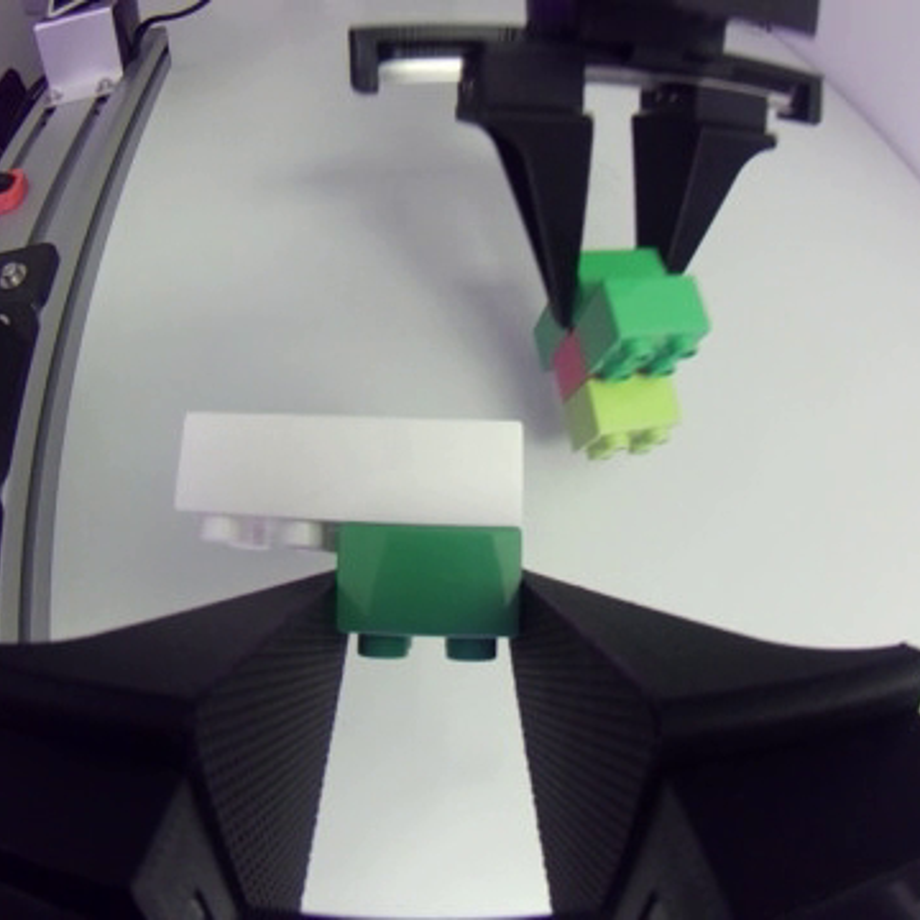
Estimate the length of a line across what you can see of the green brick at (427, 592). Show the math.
Physical size ≈ 1.9 cm
Edges: (426, 634), (430, 527)
Apparent size = sqrt((430 - 426)^2 + (634 - 527)^2) = 107 px
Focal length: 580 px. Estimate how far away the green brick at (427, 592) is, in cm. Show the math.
Distance = focal length * physical size / apparent size = 580 * 1.9 / 107 = 10.3 cm
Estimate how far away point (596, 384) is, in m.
0.179
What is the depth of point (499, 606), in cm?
9.9
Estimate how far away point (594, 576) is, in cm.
21.7
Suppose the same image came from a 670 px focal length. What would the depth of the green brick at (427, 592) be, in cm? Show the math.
Distance = focal length * physical size / apparent size = 670 * 1.9 / 107 = 11.9 cm
